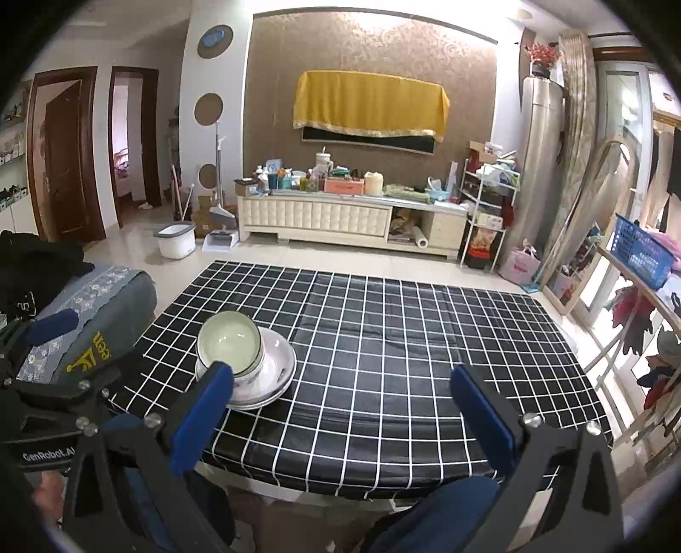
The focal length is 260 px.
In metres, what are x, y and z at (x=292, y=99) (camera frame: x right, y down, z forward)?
(-0.380, -1.503, 1.641)

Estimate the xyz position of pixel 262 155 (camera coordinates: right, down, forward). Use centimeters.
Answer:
(-65.5, -112.6, 192.4)

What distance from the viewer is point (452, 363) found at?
1.647ft

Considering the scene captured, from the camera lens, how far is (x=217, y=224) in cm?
187.2

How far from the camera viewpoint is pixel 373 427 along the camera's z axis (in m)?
0.38

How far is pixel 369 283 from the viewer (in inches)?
29.32

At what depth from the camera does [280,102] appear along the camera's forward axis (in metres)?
1.66

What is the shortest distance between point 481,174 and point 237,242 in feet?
6.23

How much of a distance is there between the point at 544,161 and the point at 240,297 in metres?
2.16

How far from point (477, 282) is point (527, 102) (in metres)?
1.56

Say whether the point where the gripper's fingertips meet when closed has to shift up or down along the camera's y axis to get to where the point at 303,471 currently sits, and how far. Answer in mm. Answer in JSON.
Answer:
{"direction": "down", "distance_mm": 225}

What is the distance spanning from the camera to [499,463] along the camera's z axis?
64 mm

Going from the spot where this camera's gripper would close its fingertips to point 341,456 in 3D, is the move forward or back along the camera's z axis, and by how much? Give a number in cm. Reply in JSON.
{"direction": "forward", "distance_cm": 20.1}

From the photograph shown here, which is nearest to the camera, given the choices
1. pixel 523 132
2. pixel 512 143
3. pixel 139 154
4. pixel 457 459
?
pixel 457 459

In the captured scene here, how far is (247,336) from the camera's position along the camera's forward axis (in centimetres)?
35.9

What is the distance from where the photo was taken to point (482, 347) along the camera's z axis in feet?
1.79

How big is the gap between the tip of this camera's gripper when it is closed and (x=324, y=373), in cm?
36.0

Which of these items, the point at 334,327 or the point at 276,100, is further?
the point at 276,100

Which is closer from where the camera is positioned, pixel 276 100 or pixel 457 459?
pixel 457 459

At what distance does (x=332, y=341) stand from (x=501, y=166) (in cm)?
178.8

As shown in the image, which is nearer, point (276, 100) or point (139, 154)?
point (276, 100)

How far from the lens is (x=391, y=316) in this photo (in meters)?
0.63

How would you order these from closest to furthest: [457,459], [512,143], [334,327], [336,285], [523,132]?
[457,459]
[334,327]
[336,285]
[523,132]
[512,143]

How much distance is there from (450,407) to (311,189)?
1646 mm

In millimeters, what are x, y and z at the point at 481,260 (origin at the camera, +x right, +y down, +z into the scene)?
(1101, -220, 1825)

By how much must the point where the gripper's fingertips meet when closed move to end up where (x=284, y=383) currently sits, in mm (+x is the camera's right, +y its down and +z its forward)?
(-88, 109, 245)

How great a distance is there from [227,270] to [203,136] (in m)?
1.88
